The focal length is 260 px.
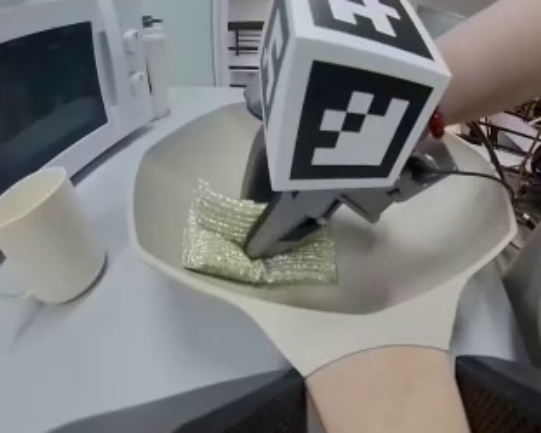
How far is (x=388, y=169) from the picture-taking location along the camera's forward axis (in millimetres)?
118

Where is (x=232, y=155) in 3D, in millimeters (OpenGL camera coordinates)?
(-45, 70, -315)

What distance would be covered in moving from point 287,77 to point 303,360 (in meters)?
0.095

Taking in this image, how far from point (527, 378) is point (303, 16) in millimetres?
130

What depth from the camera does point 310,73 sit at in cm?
7.9

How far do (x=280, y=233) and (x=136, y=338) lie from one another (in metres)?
0.139

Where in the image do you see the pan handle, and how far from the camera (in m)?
(392, 399), 0.065 m

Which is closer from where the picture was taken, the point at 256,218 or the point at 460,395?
the point at 460,395

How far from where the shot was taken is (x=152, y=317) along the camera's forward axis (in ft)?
0.697

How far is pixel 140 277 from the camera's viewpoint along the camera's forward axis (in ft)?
0.809

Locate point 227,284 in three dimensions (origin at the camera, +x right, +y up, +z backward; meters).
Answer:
(-0.037, -0.055, -0.221)

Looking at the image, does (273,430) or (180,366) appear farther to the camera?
(180,366)

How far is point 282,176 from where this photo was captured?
0.371 ft

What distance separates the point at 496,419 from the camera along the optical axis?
0.134ft

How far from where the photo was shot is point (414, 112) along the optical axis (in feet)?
0.303

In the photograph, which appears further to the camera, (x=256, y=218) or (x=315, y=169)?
(x=256, y=218)

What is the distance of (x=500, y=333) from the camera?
0.142 m

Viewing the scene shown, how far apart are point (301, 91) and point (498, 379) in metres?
0.109
